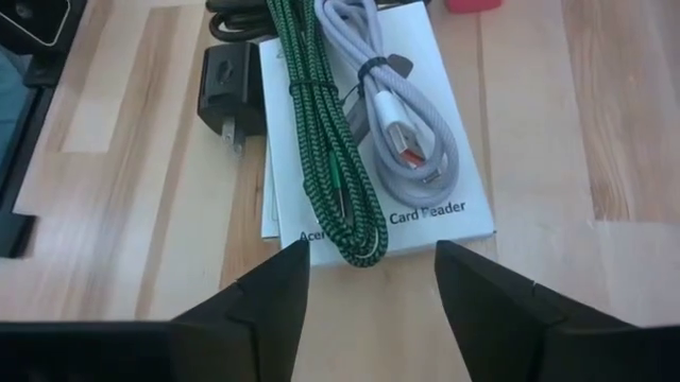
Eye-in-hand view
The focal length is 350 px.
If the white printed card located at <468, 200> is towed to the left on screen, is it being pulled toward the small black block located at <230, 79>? yes
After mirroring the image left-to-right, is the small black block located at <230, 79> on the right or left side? right
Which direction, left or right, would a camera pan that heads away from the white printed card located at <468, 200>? left
